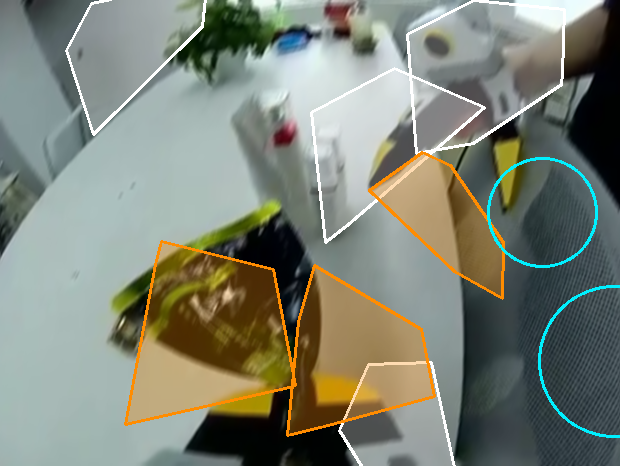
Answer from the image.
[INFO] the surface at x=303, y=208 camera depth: 0.356m
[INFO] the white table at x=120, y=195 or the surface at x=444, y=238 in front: the surface at x=444, y=238
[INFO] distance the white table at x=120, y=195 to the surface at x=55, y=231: 0.228m
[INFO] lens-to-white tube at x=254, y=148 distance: 0.228m
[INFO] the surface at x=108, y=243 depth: 0.418m
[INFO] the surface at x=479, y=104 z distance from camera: 0.223m
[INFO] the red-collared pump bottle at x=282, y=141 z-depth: 0.284m
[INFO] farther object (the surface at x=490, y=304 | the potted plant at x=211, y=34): the potted plant at x=211, y=34
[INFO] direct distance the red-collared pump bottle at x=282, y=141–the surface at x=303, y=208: 0.099m
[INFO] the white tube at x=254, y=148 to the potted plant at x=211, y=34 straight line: 0.788m
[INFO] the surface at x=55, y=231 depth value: 0.489m
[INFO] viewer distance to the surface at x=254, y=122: 0.226m
